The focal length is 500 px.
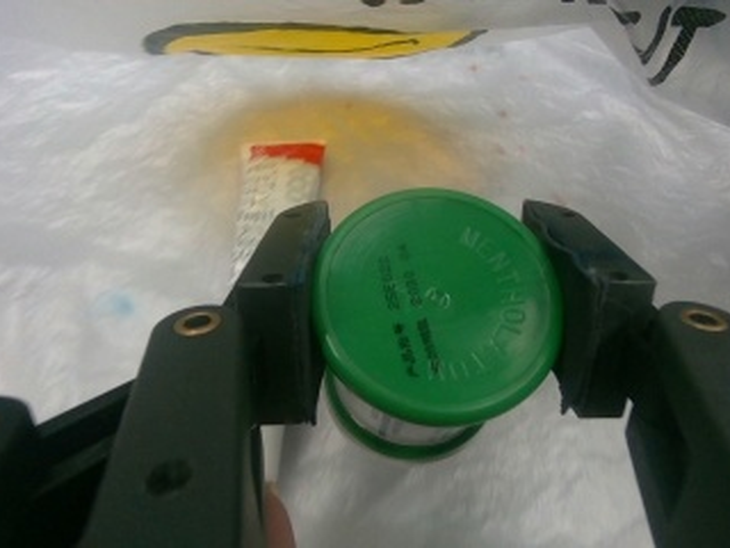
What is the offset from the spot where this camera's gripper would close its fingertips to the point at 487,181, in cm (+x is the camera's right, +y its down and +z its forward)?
(3.8, -3.4, 9.5)

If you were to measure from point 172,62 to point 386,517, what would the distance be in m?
0.21

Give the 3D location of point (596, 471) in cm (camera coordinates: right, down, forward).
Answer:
(6.6, 5.6, 13.6)

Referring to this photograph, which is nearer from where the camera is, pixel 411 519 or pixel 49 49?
pixel 411 519

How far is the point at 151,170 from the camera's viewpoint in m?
0.19

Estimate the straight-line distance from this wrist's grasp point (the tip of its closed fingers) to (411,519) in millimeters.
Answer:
70

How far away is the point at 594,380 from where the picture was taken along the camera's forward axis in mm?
71

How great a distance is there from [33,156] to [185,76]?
0.233ft

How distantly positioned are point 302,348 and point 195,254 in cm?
10.1

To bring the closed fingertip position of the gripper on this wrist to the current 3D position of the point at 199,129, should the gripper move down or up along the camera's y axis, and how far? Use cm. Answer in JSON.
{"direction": "up", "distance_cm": 5.5}

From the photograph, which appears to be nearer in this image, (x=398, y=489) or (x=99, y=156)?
(x=398, y=489)

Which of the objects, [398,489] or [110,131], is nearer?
[398,489]

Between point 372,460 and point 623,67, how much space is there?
25.5 cm

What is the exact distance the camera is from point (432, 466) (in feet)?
0.44

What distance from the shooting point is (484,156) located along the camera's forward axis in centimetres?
21.1

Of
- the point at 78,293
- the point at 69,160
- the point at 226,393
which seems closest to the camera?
the point at 226,393

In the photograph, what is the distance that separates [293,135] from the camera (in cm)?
20.8

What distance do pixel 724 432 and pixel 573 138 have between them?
0.656 ft

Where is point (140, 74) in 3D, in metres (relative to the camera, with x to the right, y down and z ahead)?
(-0.098, -0.087, 0.223)

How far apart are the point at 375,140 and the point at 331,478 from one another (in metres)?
0.14

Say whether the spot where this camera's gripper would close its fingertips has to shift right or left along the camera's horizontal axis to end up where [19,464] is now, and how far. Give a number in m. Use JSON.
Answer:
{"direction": "left", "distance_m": 0.052}

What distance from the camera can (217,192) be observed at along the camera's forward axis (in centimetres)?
18.6

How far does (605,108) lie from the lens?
241 mm

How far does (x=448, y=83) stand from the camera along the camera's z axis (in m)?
0.24

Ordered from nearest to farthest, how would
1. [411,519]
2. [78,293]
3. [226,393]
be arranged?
[226,393] < [411,519] < [78,293]

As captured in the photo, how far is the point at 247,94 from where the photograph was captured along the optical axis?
0.22m

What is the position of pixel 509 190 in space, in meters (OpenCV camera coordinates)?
(0.060, -0.034, 0.200)
